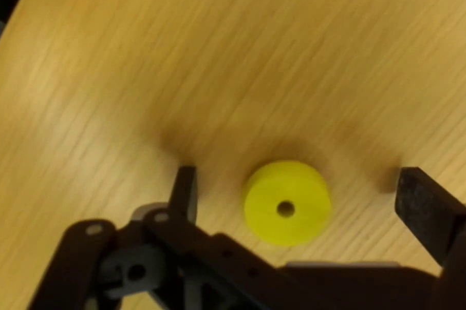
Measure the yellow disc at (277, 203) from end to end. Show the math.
Actual size ≈ 3.4 cm
Endpoints: (244, 203), (330, 203)
Size in pixels = 330 - 244 = 86 px
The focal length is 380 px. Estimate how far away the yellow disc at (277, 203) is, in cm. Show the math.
Depth = focal length * actual size / size in pixels = 380 * 3.4 / 86 = 15.0 cm
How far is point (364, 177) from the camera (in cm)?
16.3
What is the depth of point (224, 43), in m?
0.139
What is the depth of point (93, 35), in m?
0.135
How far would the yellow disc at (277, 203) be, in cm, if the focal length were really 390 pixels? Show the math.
Depth = focal length * actual size / size in pixels = 390 * 3.4 / 86 = 15.4 cm
